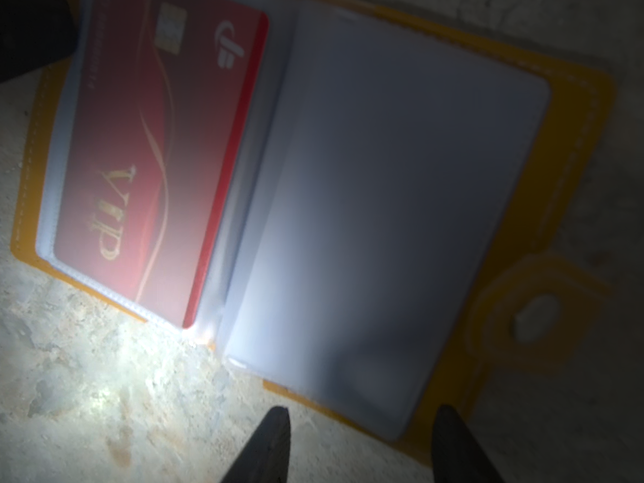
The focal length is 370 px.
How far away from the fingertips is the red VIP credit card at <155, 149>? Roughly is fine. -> 9 centimetres
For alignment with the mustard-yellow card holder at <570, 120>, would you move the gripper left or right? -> right
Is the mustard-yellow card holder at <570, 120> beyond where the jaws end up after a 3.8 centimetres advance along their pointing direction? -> no
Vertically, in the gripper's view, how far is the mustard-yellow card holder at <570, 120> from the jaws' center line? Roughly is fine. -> 7 centimetres up
